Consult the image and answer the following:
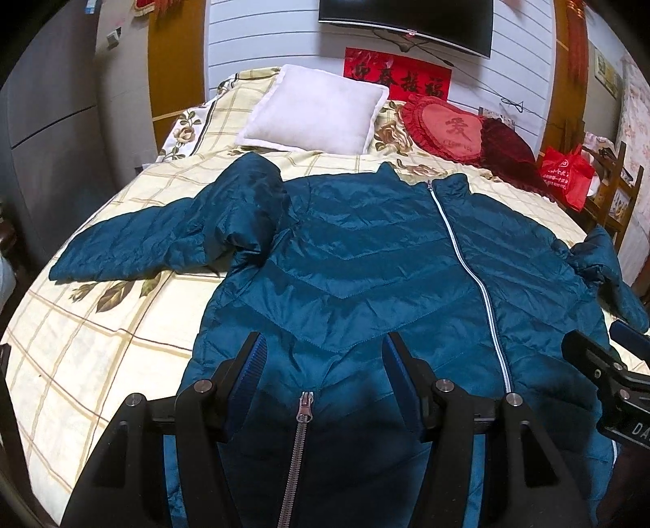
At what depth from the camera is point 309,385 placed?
6.58 inches

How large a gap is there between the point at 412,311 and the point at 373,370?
0.070 metres

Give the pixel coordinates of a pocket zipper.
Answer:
(303,410)

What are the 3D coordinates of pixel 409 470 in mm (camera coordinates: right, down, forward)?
(53, 123, 113)

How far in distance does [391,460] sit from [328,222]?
0.892 ft

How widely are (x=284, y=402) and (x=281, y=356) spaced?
0.117 ft

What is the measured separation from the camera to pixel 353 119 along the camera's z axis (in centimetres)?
65.1

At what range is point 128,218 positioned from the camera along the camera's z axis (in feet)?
1.023

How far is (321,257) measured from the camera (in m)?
0.269

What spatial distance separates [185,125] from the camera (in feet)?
2.179

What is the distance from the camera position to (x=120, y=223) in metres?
0.300

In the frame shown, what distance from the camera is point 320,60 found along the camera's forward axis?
774 mm

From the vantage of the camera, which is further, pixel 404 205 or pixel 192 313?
pixel 404 205

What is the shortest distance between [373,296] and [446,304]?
0.073 metres

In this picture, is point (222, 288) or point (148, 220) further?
point (148, 220)

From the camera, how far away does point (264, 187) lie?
264 millimetres

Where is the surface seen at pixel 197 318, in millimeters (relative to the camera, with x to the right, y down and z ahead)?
(-126, 45, 222)

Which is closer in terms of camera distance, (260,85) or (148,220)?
(148,220)
